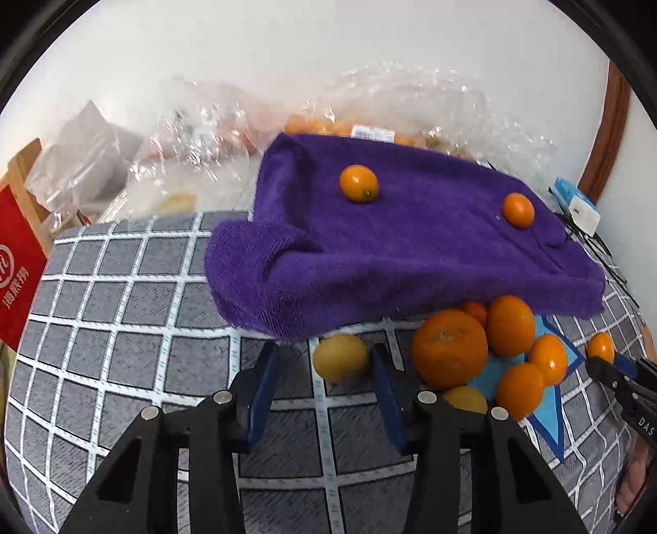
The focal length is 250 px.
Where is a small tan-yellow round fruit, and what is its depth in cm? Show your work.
Pixel: (341, 356)
Edge pixels: (313, 365), (367, 350)
Size in the image = √((367 − 313)² + (365 − 350)²) = 56 px
Physical size ≈ 2.5 cm
Depth = focal length × physical size ÷ size in the image = 250 × 2.5 ÷ 56 = 11.2 cm
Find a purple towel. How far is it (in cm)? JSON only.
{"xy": [318, 262], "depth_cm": 11.1}
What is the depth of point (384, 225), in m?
0.190
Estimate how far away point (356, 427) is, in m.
0.103
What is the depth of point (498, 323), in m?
0.121
